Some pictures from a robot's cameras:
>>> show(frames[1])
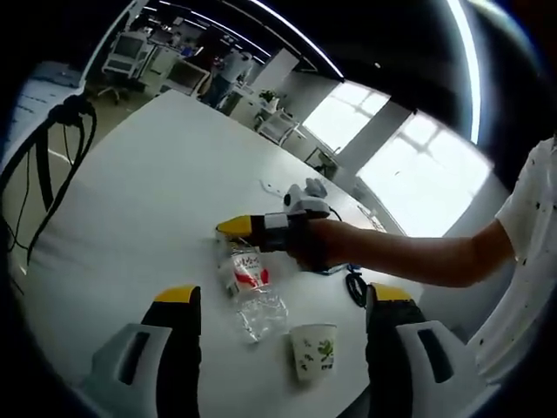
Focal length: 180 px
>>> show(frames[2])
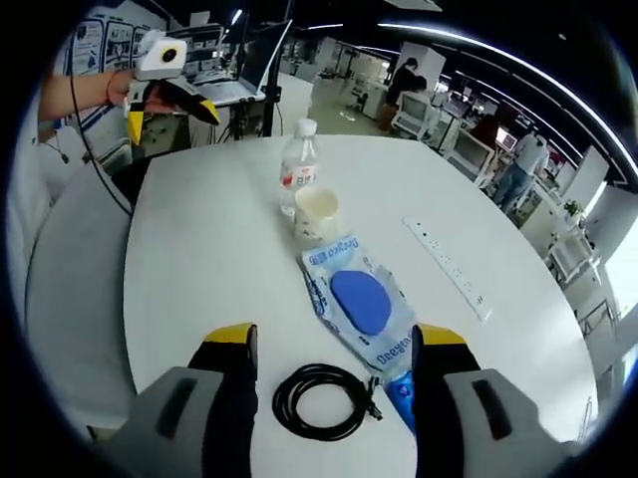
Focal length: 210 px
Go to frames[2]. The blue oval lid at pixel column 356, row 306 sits twenty-eight centimetres from the camera.
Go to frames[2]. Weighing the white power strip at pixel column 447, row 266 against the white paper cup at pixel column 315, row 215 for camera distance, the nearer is the white paper cup.
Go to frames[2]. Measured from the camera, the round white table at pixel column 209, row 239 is thirty-one centimetres away.
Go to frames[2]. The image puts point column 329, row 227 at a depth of thirty-two centimetres.
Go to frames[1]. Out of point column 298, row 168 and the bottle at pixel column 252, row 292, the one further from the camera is point column 298, row 168.
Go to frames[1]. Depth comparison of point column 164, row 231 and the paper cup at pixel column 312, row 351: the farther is point column 164, row 231.
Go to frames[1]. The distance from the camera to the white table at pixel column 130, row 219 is eighteen centimetres.
